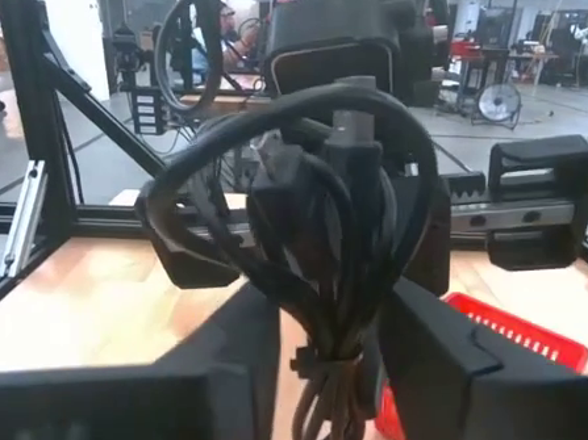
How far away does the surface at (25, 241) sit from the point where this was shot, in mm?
Looks like 526 millimeters.
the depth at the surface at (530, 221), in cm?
That's 16.9 centimeters.
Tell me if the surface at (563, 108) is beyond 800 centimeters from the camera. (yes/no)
no
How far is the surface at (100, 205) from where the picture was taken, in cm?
Depth: 65.2 centimeters.
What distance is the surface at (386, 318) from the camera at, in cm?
It's roughly 9.5 centimeters from the lens.
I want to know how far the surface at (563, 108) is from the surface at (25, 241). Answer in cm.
I get 514.9 centimeters.
